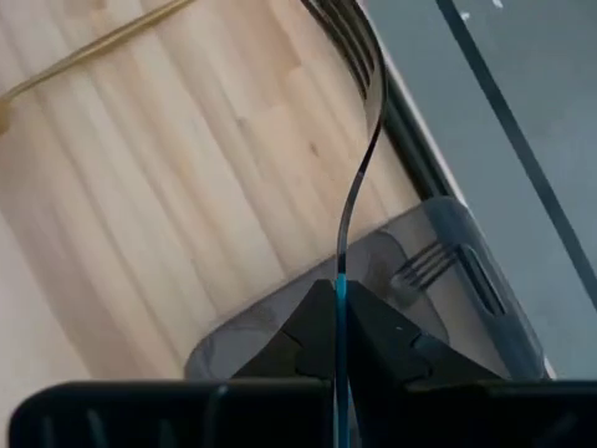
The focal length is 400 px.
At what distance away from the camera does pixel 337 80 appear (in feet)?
1.093

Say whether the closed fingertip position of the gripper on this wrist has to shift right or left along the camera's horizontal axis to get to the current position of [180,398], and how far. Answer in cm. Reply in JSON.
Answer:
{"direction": "left", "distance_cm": 2.3}

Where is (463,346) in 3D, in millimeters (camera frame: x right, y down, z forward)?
(134, 100, 324)

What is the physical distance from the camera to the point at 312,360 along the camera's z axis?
63 millimetres

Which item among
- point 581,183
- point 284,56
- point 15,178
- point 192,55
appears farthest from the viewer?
point 581,183

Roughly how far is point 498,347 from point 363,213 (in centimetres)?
15.9

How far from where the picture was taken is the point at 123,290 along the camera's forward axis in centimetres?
26.7

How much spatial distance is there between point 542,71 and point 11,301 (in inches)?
70.85

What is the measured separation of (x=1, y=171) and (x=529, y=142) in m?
1.596

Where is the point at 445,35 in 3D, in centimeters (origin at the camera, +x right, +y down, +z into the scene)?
(52.3, -66.8, 141.6)

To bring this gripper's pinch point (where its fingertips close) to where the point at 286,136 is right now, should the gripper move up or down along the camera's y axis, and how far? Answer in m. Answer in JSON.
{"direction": "up", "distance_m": 0.087}

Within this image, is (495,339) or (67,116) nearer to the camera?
(67,116)

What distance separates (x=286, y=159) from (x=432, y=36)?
1333 millimetres

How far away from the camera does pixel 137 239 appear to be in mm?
274

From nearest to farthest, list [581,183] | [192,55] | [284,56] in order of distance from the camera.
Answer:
[192,55], [284,56], [581,183]

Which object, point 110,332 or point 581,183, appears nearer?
point 110,332

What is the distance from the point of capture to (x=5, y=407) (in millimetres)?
241

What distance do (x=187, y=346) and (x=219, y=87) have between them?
18.9 centimetres

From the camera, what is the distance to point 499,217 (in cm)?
136.5

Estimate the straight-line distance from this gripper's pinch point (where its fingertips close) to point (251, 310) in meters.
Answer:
0.189

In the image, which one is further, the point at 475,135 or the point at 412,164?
the point at 475,135

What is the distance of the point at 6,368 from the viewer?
24.4 cm

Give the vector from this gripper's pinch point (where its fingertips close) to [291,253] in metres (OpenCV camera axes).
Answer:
(-0.017, 0.003, 0.193)

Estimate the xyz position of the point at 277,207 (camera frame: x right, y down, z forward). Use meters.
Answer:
(-0.015, -0.013, 0.304)

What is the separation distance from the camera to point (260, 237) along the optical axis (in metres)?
0.297

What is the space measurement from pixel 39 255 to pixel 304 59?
23.9cm

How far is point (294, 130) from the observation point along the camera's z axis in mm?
316
